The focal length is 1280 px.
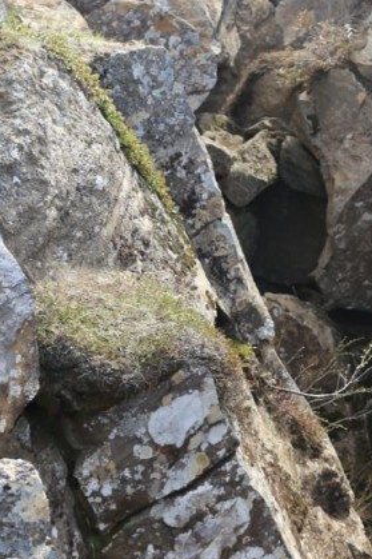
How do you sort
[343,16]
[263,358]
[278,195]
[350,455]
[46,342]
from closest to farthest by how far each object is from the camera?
[46,342] < [263,358] < [350,455] < [278,195] < [343,16]

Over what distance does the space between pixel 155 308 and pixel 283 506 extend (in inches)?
74.8

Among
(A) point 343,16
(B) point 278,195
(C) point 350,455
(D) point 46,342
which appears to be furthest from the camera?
(A) point 343,16

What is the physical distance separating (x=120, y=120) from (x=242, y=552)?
374 cm

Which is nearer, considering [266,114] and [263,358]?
[263,358]

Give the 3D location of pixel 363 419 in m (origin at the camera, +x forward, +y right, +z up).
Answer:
(14.99, 2.10, -1.66)

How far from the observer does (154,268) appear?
395 inches

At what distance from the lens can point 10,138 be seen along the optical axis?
9045mm

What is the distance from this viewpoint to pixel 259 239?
16.9 m

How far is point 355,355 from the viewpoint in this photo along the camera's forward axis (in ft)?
49.9

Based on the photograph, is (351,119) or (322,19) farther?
(322,19)

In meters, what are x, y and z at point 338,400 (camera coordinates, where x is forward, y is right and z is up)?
(14.75, 1.77, -1.41)

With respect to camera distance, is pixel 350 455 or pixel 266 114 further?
pixel 266 114

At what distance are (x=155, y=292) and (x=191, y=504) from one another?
5.37 ft

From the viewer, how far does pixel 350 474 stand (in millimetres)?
14361

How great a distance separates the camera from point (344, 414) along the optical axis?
14952 millimetres

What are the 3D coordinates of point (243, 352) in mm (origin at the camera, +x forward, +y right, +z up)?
(10317, 464, -594)

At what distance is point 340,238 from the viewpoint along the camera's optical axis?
1572 cm

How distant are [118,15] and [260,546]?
6253 mm

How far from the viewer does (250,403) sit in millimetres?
9614

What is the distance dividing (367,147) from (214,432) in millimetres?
7960

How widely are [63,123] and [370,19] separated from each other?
9.09 m

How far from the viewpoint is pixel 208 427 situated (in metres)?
8.69
